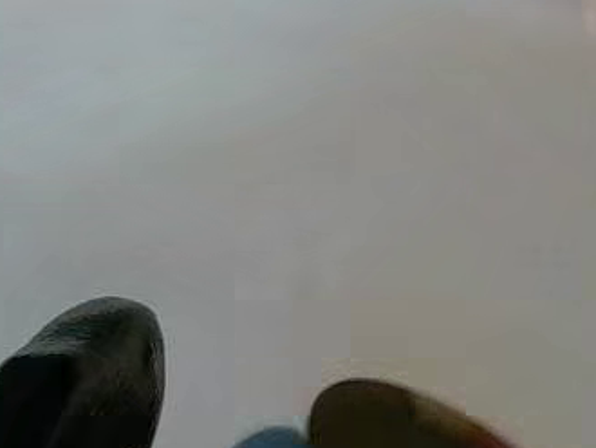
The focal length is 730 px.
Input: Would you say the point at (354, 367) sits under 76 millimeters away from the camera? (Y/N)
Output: N
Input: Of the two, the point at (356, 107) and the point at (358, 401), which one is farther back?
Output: The point at (356, 107)
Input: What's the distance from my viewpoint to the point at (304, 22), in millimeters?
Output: Approximately 274 millimeters
